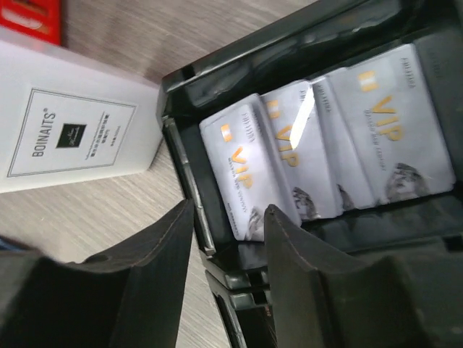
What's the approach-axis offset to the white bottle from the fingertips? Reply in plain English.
4.0 centimetres along the approach axis.
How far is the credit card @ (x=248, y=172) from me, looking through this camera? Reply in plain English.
Its depth is about 19.2 centimetres.
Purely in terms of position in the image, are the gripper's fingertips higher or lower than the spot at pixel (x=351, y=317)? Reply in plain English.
In the image, the gripper's fingertips appear higher than the spot at pixel (x=351, y=317).
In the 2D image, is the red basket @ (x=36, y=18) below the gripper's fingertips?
No.
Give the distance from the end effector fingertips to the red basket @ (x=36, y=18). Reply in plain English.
24.7 centimetres away.
